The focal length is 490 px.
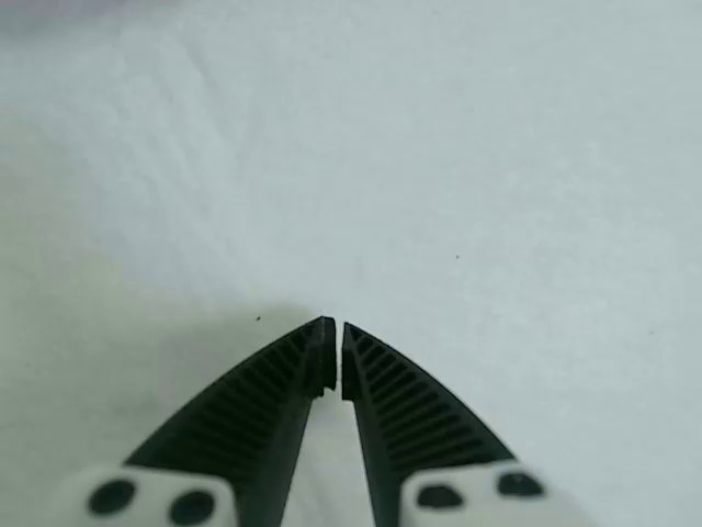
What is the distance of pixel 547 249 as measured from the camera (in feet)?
0.461

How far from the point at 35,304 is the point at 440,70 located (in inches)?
4.98

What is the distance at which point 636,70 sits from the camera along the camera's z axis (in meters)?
0.140

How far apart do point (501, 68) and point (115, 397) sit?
0.139m

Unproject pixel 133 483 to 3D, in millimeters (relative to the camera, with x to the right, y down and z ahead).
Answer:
(-33, 32, 72)

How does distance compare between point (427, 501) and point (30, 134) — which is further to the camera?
point (30, 134)

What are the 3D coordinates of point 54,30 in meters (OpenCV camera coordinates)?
(-0.082, -0.062, 0.131)

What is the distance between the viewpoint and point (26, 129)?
0.430ft

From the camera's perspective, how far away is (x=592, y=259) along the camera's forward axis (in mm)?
141

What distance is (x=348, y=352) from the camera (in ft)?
0.384

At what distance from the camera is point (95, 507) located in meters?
0.068

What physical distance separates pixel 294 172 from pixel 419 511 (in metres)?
0.093

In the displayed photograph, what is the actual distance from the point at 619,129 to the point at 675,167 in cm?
2.0

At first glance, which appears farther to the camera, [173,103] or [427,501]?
[173,103]

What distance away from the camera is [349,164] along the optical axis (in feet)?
0.448

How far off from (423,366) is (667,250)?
7.7cm

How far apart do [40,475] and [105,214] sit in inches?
2.88

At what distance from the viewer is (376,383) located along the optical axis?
10.3 cm

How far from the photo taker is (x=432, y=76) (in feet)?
0.450

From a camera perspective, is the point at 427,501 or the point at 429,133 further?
the point at 429,133

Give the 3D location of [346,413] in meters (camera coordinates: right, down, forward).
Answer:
(-0.004, 0.042, 0.138)
